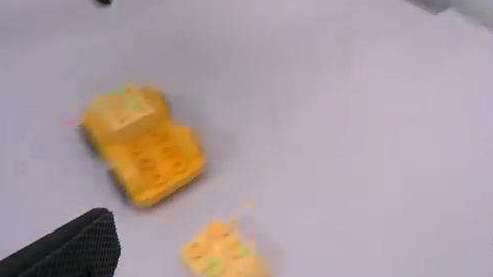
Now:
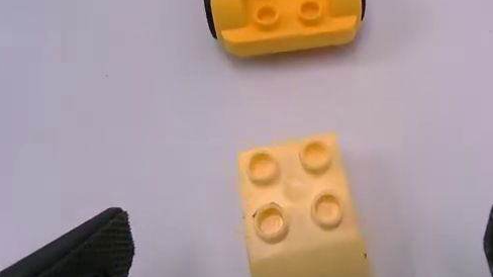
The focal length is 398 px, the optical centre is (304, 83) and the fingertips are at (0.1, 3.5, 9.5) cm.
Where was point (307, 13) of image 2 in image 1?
[177, 167]
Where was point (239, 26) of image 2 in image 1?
[145, 190]
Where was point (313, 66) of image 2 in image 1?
[189, 192]
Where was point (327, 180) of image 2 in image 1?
[231, 236]
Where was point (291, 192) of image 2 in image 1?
[216, 251]
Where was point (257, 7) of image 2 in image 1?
[150, 176]
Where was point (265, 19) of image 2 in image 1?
[157, 180]
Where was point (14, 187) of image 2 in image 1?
out of view
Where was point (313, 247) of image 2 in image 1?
[238, 268]
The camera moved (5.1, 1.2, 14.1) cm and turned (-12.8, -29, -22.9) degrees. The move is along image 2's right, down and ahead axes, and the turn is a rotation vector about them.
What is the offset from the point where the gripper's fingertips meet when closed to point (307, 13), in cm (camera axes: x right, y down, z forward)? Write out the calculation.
Match in image 1: (177, 167)
Lens distortion: small
Without the rotation = (177, 167) rotated by (12.8, 29, 22.9) degrees = (375, 62)
Disparity in x = 375 - 307 = 68 px
Pixels from centre = 375 - 304 = 71 px
Depth = (focal length * move right - pixels from centre * move ahead) / disparity = (398 * 5.1 - 71 * 14.1) / 68 = (2029.8 - 1001.1) / 68 = 1028.7 / 68 = 15.1 cm
Right of the camera = (x - centre x) * depth / focal length = (307 - 304) * 15.1 / 398 = 0.1 cm
Down from the camera = (y - centre y) * depth / focal length = (13 - 83) * 15.1 / 398 = -2.7 cm
Offset = (right, down, depth) - fingertips = (0.1, -2.7, 15.1) - (0.1, 3.5, 9.5) = (0.0, -6.2, 5.6) cm
Between the fingers? no
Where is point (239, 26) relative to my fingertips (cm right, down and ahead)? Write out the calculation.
Match in image 1: (145, 190)
Lens distortion: small
Without the rotation = (145, 190) rotated by (12.8, 29, 22.9) degrees = (342, 70)
Disparity in x = 342 - 239 = 103 px
Pixels from centre = 342 - 304 = 38 px
Depth = (focal length * move right - pixels from centre * move ahead) / disparity = (398 * 5.1 - 38 * 14.1) / 103 = (2029.8 - 535.8) / 103 = 1494 / 103 = 14.5 cm
Right of the camera = (x - centre x) * depth / focal length = (239 - 304) * 14.5 / 398 = -2.4 cm
Down from the camera = (y - centre y) * depth / focal length = (26 - 83) * 14.5 / 398 = -2.1 cm
Offset = (right, down, depth) - fingertips = (-2.4, -2.1, 14.5) - (0.1, 3.5, 9.5) = (-2.5, -5.6, 5.0) cm
Between the fingers? no
